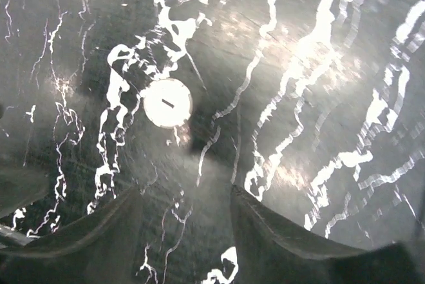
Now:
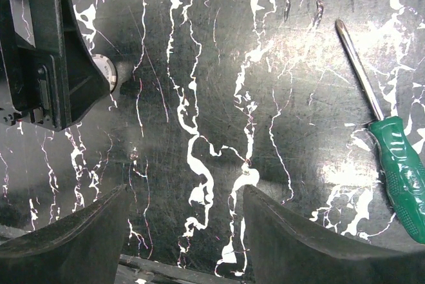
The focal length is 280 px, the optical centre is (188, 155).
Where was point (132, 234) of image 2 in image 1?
[145, 267]
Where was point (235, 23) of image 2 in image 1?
[345, 122]
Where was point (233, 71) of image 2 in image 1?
[321, 164]
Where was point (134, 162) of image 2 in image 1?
[176, 205]
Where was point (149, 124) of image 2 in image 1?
[210, 177]
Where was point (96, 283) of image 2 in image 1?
on the gripper
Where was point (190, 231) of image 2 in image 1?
[211, 281]
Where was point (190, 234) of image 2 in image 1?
[209, 283]
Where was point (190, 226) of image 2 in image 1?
[213, 277]
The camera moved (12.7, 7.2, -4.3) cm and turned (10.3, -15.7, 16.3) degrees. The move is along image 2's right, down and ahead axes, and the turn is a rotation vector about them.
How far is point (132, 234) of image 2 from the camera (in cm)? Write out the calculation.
Same point in image 1: (145, 267)
Lens distortion: small
Corrected for the turn = (145, 267) rotated by (-10.3, 15.7, -16.3) degrees = (266, 329)
Disparity in x = 266 - 132 = 134 px
Pixels from centre = 266 - 188 = 78 px
Depth = (focal length * move right - pixels from centre * move ahead) / disparity = (280 * 12.7 - 78 * (-4.3)) / 134 = (3556 - (-335.4)) / 134 = 3891.4 / 134 = 29.0 cm
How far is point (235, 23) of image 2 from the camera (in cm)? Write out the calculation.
Same point in image 1: (345, 122)
Lens distortion: small
Corrected for the turn = (345, 122) rotated by (-10.3, 15.7, -16.3) degrees = (448, 107)
Disparity in x = 448 - 235 = 213 px
Pixels from centre = 448 - 188 = 260 px
Depth = (focal length * move right - pixels from centre * move ahead) / disparity = (280 * 12.7 - 260 * (-4.3)) / 213 = (3556 - (-1118)) / 213 = 4674 / 213 = 21.9 cm
